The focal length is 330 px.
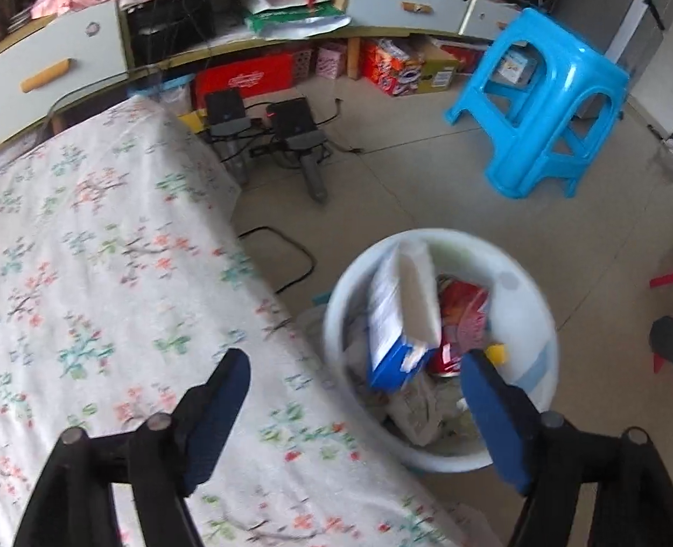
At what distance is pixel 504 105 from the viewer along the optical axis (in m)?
0.961

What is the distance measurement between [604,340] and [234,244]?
835mm

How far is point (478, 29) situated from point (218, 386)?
1.336 meters

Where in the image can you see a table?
(70,281)

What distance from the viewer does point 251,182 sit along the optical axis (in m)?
0.665

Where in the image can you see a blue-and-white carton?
(401, 313)

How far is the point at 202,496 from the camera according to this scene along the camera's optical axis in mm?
139

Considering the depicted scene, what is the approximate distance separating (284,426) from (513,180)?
2.702ft

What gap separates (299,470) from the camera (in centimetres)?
15.4

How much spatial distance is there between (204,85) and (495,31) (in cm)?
106.9

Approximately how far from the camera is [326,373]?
0.192 meters

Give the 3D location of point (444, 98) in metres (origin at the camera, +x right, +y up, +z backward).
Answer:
(0.365, 0.603, -0.983)

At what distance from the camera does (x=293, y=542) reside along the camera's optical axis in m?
0.132

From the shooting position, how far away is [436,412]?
23.5 cm

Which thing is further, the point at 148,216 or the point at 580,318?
the point at 580,318

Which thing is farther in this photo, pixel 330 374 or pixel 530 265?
pixel 530 265

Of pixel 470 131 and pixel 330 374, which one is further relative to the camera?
pixel 470 131

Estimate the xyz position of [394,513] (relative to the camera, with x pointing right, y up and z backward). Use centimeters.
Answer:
(3.0, -13.3, -14.6)

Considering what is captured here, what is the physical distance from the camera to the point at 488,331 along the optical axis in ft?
1.012
